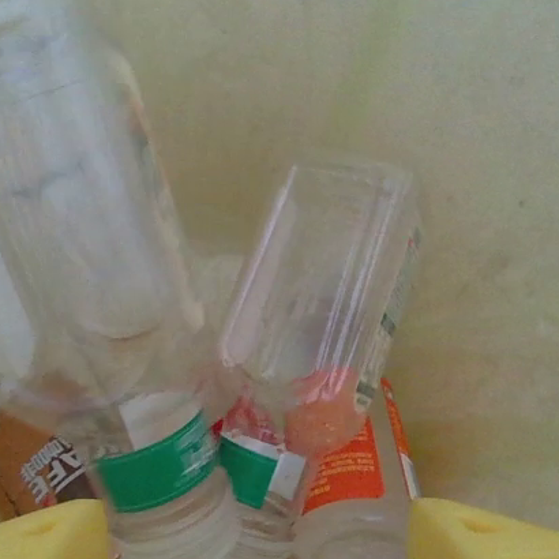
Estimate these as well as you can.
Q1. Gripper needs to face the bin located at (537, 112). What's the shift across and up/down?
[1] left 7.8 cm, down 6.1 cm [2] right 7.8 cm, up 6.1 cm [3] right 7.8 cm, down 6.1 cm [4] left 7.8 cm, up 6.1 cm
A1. [2] right 7.8 cm, up 6.1 cm

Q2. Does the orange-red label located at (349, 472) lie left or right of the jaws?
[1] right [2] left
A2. [1] right

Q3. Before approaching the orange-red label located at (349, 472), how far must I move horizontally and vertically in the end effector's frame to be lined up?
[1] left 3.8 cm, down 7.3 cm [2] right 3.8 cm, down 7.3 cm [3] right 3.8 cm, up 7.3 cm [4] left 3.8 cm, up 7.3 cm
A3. [2] right 3.8 cm, down 7.3 cm

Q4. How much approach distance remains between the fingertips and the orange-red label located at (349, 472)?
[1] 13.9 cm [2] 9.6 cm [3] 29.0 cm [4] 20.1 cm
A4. [2] 9.6 cm

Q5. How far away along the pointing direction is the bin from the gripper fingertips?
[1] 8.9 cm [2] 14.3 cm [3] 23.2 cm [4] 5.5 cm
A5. [1] 8.9 cm

